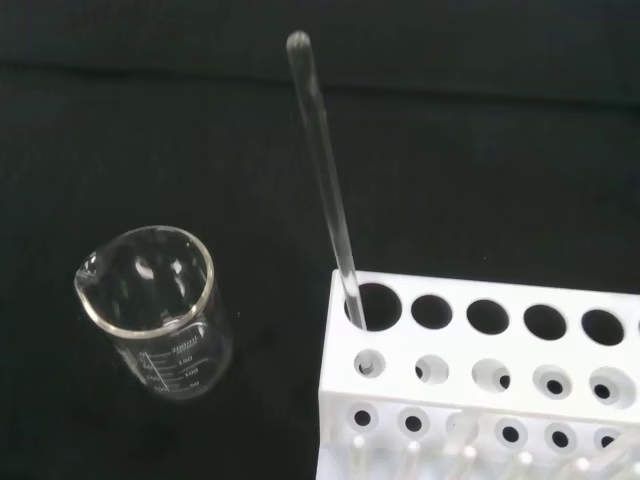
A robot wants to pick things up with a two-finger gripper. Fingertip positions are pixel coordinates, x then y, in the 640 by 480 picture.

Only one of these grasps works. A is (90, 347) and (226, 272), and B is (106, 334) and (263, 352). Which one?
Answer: A

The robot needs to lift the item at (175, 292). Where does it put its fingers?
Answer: [[79, 342], [233, 272]]

